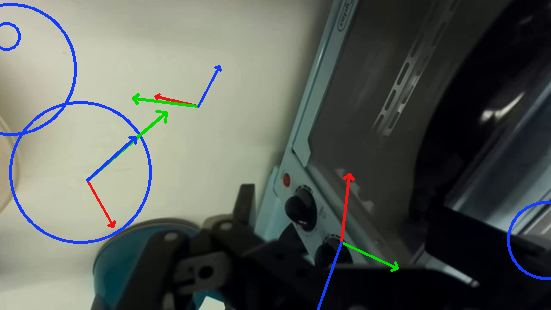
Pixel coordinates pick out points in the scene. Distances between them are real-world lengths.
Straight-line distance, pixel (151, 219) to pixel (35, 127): 139 mm.
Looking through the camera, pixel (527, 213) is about 139 mm away.
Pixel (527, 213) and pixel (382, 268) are 88 mm apart.
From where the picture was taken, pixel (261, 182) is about 356 mm away.
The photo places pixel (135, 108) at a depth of 253 mm.
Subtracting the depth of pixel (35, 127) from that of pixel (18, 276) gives 74 mm.
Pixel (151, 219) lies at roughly 329 mm from the camera.
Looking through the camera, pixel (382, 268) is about 97 mm away.
